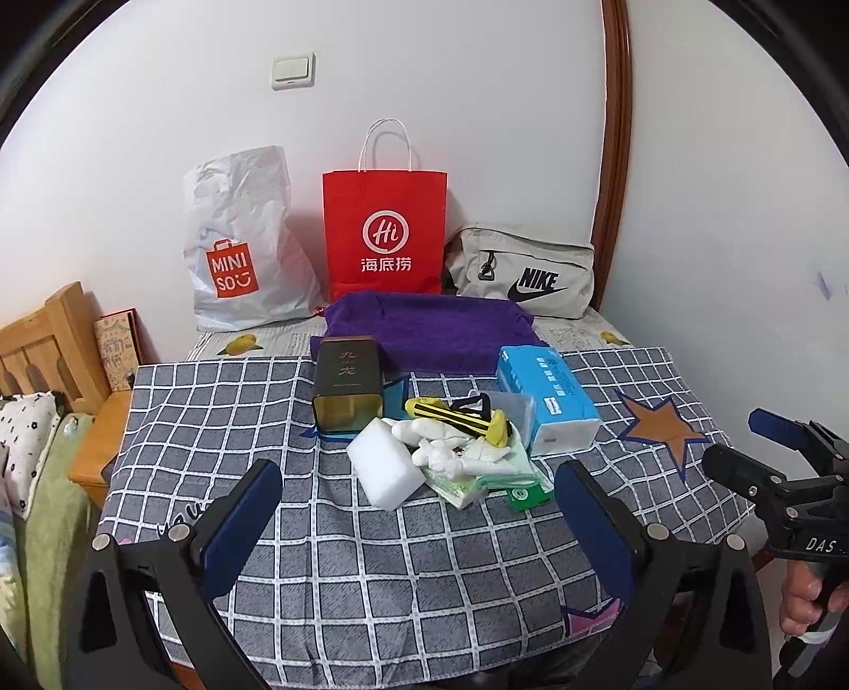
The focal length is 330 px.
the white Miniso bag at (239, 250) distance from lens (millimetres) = 442
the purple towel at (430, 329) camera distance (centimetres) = 57.9
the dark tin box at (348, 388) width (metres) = 0.078
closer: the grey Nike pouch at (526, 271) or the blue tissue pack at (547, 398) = blue tissue pack
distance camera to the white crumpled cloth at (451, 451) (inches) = 11.2
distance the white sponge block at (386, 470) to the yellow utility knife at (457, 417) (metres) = 0.085
